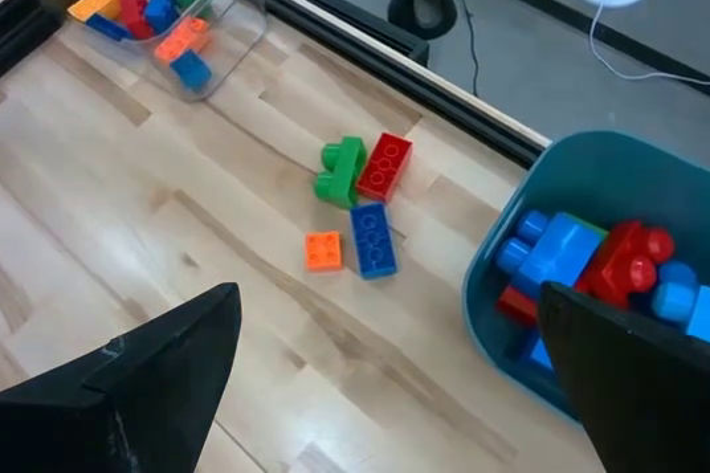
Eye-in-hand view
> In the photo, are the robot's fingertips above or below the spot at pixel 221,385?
above
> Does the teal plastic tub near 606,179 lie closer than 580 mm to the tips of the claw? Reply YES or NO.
YES
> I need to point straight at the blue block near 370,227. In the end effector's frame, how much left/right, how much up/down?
left: 1 mm and down: 79 mm
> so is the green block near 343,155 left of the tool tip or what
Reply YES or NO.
YES
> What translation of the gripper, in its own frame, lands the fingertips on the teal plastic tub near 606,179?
right: 180 mm, down: 23 mm and forward: 227 mm
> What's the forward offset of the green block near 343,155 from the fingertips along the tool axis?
311 mm
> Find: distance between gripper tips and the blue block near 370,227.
283 mm
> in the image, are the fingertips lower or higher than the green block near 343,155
lower
